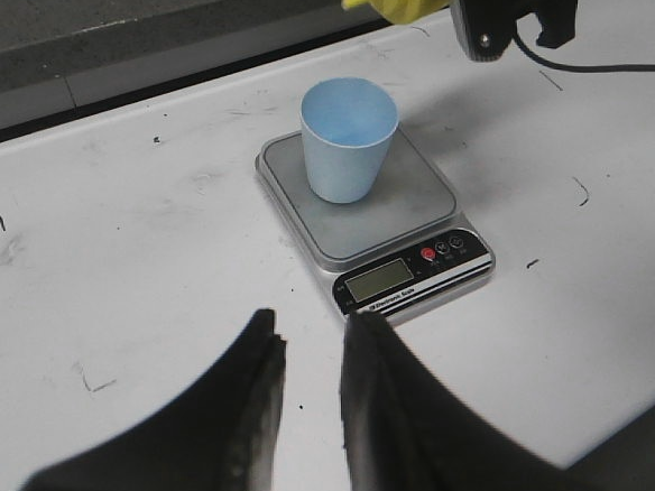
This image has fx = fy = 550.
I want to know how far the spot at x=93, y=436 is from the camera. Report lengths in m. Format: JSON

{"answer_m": 0.382}

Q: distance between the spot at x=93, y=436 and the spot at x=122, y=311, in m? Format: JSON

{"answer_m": 0.095}

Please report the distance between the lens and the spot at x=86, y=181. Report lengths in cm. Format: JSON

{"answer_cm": 50.5}

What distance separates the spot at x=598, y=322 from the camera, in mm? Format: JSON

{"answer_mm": 458}

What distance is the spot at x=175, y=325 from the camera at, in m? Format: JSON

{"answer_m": 0.431}

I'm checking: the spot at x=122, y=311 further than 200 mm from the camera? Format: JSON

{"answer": true}

